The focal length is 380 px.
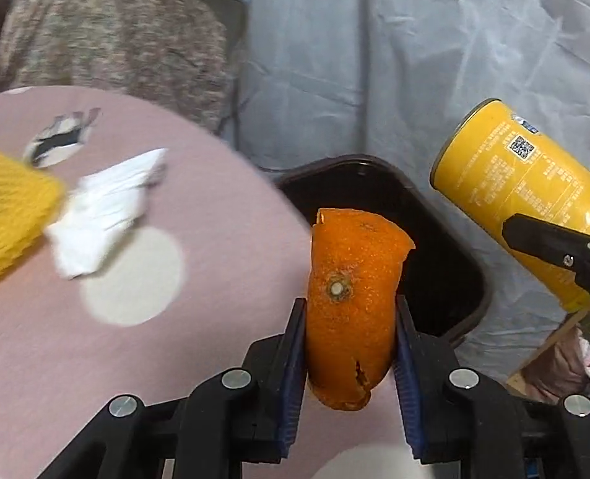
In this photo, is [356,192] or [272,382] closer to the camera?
[272,382]

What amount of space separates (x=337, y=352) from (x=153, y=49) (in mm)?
820

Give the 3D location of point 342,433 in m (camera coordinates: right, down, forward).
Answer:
(0.020, 0.094, 0.165)

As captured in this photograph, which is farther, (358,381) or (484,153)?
(484,153)

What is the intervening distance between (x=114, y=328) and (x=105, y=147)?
0.171 meters

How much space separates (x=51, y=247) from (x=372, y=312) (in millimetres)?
231

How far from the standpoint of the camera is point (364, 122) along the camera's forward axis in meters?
0.567

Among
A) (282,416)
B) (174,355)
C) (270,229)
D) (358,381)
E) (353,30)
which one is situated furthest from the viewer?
(353,30)

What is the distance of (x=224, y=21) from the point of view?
991 mm

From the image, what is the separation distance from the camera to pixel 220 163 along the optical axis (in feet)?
0.932

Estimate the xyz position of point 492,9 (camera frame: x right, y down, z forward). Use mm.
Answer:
(221, -266, 337)

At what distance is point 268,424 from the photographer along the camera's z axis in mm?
70

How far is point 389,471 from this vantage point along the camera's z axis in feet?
0.499

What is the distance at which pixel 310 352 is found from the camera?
0.101 meters

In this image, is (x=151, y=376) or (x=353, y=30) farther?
(x=353, y=30)

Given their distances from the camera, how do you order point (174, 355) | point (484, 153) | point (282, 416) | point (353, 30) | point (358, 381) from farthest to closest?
1. point (353, 30)
2. point (174, 355)
3. point (484, 153)
4. point (358, 381)
5. point (282, 416)

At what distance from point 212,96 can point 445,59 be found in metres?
0.667

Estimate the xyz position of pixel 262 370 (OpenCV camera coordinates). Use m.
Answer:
(-0.008, 0.031, 0.087)

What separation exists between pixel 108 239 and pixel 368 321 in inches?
6.89

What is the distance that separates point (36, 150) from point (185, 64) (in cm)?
60.6

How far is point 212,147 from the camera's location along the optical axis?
11.68 inches

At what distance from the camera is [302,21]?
53.3cm

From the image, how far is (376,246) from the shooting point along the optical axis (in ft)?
0.353
